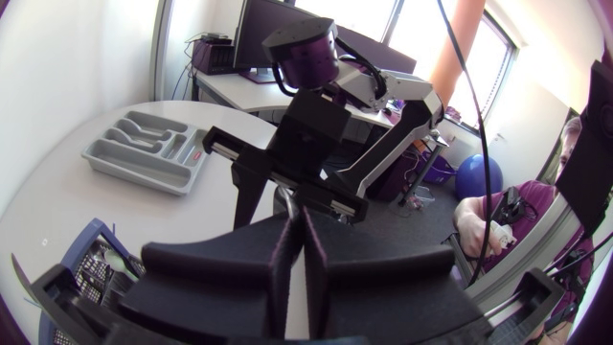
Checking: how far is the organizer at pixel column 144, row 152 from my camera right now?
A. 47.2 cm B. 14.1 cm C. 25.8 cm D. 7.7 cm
A.

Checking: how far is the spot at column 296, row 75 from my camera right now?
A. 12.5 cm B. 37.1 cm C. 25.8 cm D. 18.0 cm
D.

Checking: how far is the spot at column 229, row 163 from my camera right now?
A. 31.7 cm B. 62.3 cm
B.

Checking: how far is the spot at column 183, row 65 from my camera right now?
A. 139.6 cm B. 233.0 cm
A.

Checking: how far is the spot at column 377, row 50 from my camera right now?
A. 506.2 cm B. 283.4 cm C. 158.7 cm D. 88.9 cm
C.

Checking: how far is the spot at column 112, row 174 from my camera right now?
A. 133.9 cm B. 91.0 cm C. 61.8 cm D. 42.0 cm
D.

